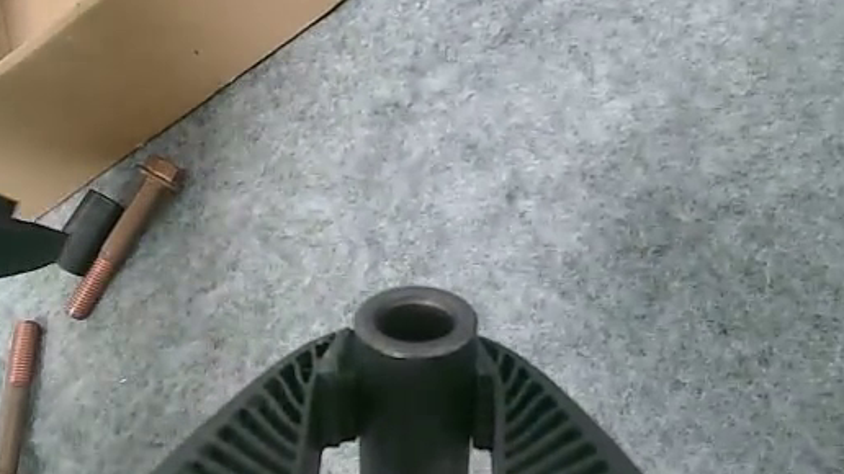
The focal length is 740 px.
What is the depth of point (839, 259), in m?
0.212
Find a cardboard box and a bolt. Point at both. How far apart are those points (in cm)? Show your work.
Cardboard box: pixel (53, 67), depth ≈ 28.3 cm
Bolt: pixel (162, 178), depth ≈ 30.6 cm
Offset in the image plane ≈ 5.2 cm
Depth offset = 30.6 - 28.3 = 2.3 cm
Straight-line distance = sqrt(offset in the image plane^2 + depth offset^2) = sqrt(5.2^2 + 2.3^2) = 5.7 cm
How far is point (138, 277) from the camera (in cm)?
30.6
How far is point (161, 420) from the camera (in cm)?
27.5
